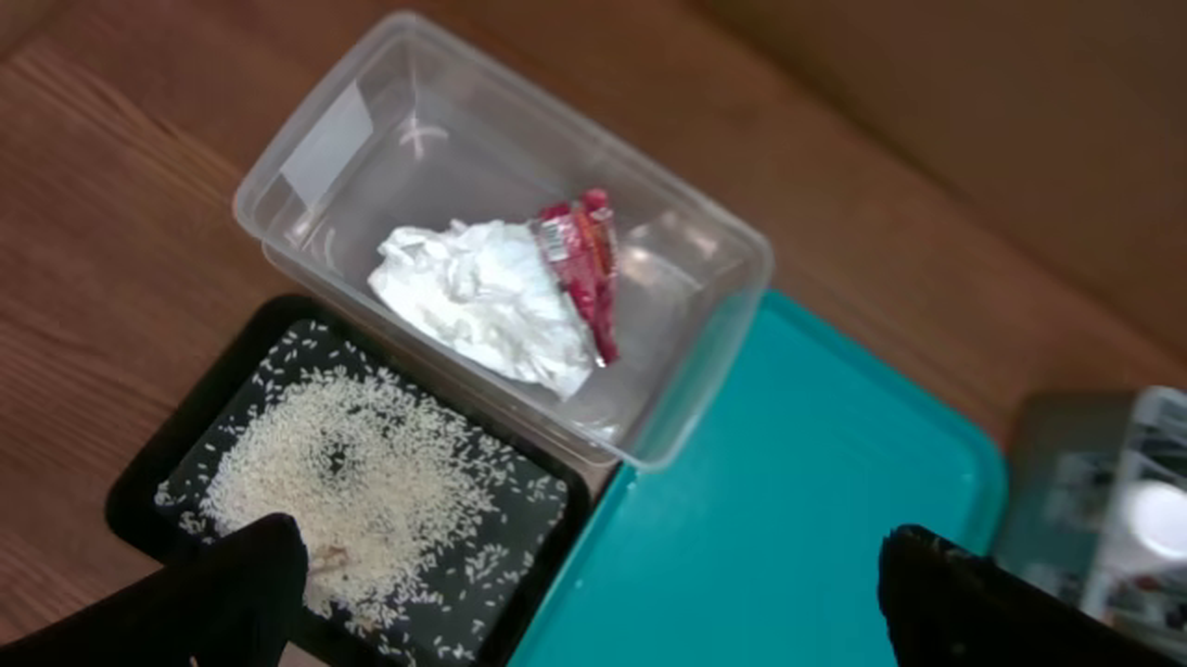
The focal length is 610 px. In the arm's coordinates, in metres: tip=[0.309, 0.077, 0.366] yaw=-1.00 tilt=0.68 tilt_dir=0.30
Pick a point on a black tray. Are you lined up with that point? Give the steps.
Black tray: at (229, 390)
Where the gripper would land, going straight down: (487, 476)
Offset right in the picture ≈ -0.186 m
Offset up in the picture ≈ 0.058 m
Picture right, in the arm's axes = (cos(yaw), sin(yaw)) = (cos(-1.00), sin(-1.00)) = (0.540, -0.841)
Picture up, in the arm's axes = (-sin(yaw), cos(yaw)) = (0.841, 0.540)
Move = offset right · picture right + offset up · picture up = -0.186 · (0.540, -0.841) + 0.058 · (0.841, 0.540) = (-0.052, 0.188) m
Goal = tip + move = (0.309, 0.077) + (-0.052, 0.188) = (0.257, 0.265) m
Distance to move = √((-0.052)² + 0.188²) = 0.195 m
Lined up (within 0.02 m)? 0.195 ≥ 0.02, so no
